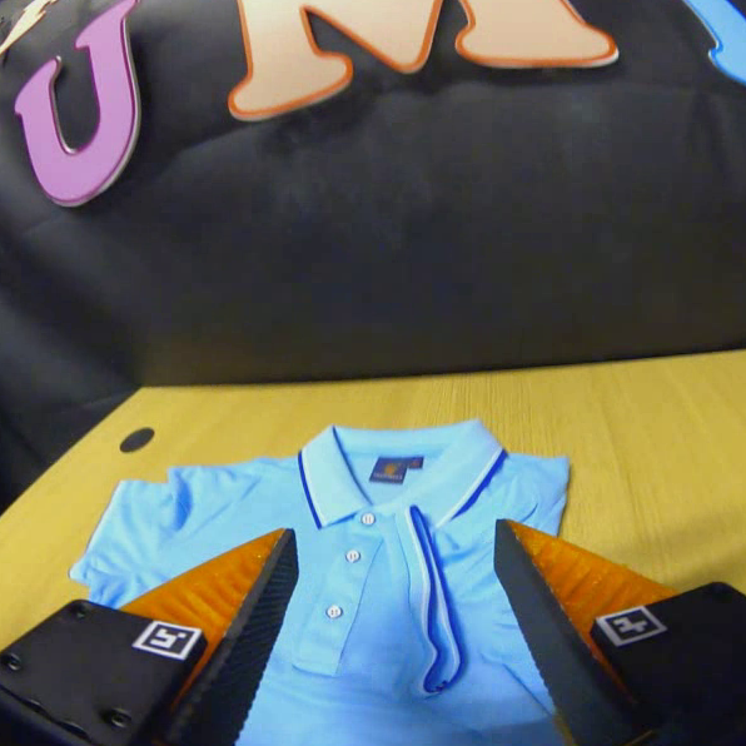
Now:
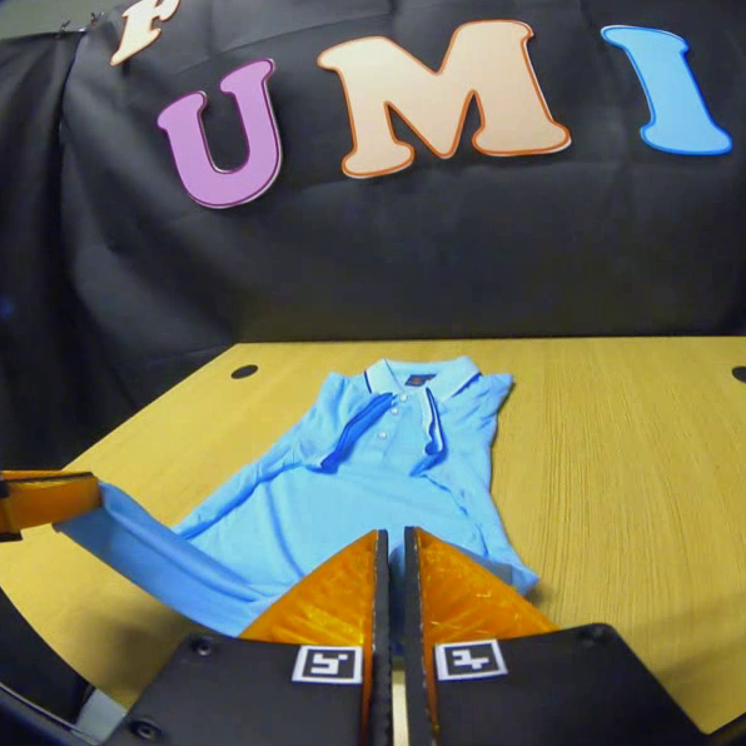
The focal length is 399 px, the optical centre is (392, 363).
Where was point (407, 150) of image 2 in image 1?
[340, 65]
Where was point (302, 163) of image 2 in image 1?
[171, 114]
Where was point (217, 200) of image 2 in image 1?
[71, 194]
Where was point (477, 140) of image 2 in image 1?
[463, 44]
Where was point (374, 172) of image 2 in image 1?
[284, 105]
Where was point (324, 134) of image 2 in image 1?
[205, 68]
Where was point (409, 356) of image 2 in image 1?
[378, 416]
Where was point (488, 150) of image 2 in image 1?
[484, 58]
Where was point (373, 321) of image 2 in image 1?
[311, 352]
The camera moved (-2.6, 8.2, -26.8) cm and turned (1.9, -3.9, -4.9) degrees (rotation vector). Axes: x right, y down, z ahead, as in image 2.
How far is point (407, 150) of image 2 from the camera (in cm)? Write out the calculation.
In image 1: (340, 65)
Lens distortion: too large to triangulate
Depth ~ 53.7 cm
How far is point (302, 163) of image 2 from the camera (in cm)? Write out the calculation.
In image 1: (171, 114)
Lens distortion: too large to triangulate
Depth ~ 58.5 cm
